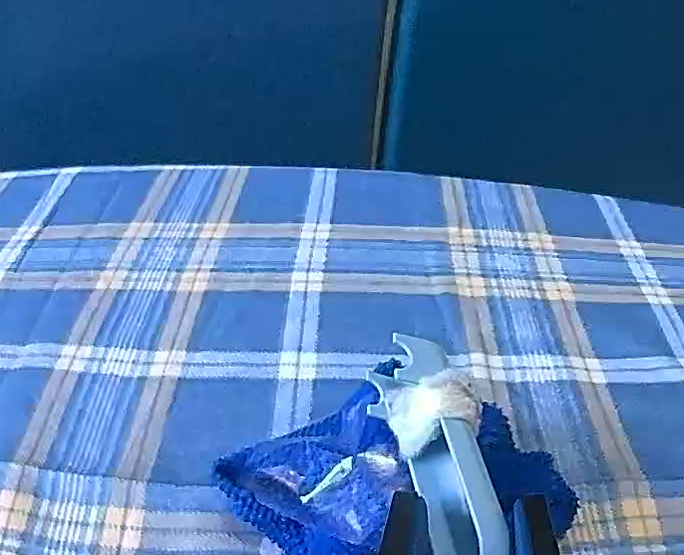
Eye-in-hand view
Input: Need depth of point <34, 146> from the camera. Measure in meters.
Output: Close to 0.450 m.
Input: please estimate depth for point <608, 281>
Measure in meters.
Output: Estimated at 0.256 m.
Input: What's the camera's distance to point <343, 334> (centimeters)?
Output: Looks like 22.5 cm.
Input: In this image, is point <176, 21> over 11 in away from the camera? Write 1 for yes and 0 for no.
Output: 1
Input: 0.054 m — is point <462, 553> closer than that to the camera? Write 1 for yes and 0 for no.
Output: 0
